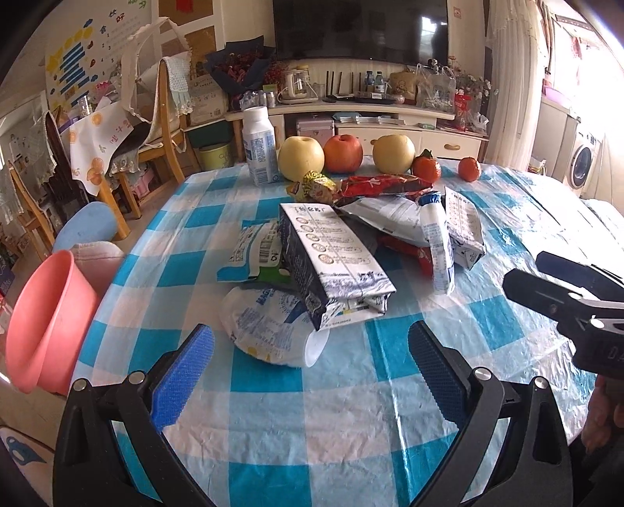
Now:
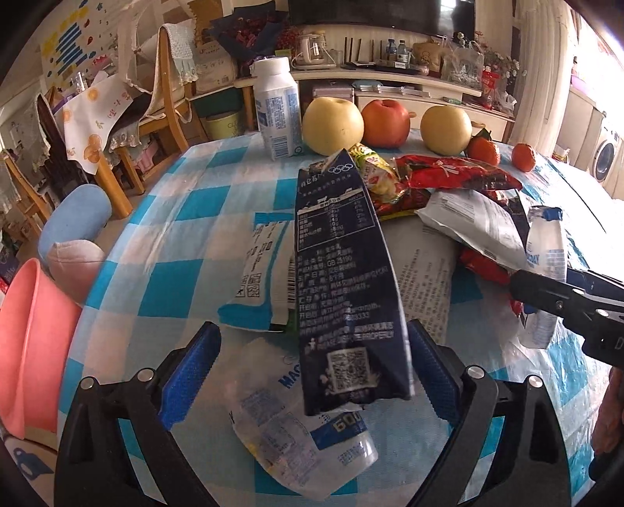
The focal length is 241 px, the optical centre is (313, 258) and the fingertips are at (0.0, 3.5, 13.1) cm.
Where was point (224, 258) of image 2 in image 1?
[221, 248]
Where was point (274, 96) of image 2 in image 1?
[256, 138]
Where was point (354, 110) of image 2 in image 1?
[316, 145]
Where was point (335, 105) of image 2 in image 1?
[301, 143]
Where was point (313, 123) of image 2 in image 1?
[285, 157]
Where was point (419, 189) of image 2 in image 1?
[351, 197]
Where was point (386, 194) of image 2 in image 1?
[327, 201]
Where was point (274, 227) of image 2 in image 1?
[253, 228]
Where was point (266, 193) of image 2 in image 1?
[251, 208]
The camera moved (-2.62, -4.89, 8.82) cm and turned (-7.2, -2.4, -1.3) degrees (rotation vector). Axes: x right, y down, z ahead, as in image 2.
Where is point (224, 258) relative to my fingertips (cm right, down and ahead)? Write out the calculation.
Match in image 1: (221, 248)
Lens distortion: small
Corrected for the turn = (221, 248) rotated by (7.2, 2.4, 1.3) degrees = (232, 216)
Parallax in y = 216 - 258 = -42 px
Pixels from centre = 216 - 258 = -42 px
Depth = (focal length · move down - pixels from centre · move ahead) / parallax = (241 · (-4.89) - (-42) · 8.82) / (-42) = (-1178.49 - (-370.44)) / (-42) = -808.05 / (-42) = 19.2 cm
Right of the camera ≈ -7.6 cm
Down from the camera ≈ 0.0 cm
From the fingertips = (right, down, depth) - fingertips = (-7.6, 0.0, 19.2) - (0.0, 3.5, 13.1) = (-7.6, -3.5, 6.1) cm
Is that point where the fingertips would close? no
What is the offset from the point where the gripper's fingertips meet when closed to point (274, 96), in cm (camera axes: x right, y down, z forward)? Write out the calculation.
Match in image 1: (256, 138)
Lens distortion: too large to triangulate
Depth ≈ 22.7 cm
Right of the camera ≈ -4.5 cm
Down from the camera ≈ -18.4 cm
From the fingertips = (right, down, depth) - fingertips = (-4.5, -18.4, 22.7) - (0.0, 3.5, 13.1) = (-4.5, -21.9, 9.6) cm
Is that point where the fingertips would close? no
